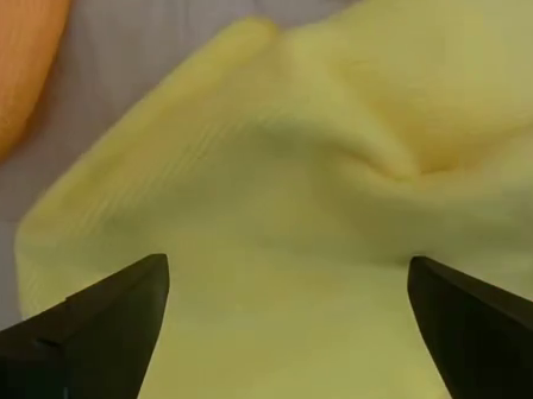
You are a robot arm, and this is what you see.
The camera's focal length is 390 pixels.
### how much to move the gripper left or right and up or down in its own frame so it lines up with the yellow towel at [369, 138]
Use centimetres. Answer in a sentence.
The sideways and vertical offset from the gripper's axis to the yellow towel at [369, 138] is 2.0 cm right and 3.5 cm up.

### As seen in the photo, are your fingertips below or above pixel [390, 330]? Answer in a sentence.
In the photo, the fingertips are above pixel [390, 330].

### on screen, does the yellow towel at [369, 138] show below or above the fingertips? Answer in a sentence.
In the photo, the yellow towel at [369, 138] is above the fingertips.

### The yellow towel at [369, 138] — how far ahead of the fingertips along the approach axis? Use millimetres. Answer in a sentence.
For the fingertips to be even with the yellow towel at [369, 138], the arm must advance 9 mm.

